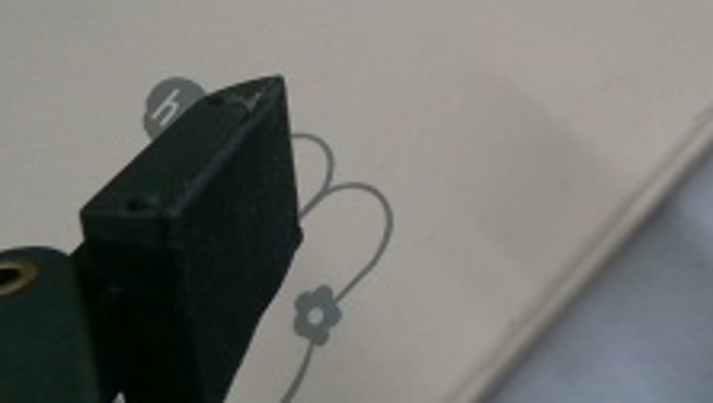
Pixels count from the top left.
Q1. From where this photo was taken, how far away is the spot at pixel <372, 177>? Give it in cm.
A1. 16.0

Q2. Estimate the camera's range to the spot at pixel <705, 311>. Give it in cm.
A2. 12.0

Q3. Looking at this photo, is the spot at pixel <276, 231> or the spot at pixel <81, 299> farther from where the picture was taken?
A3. spot at pixel <276, 231>

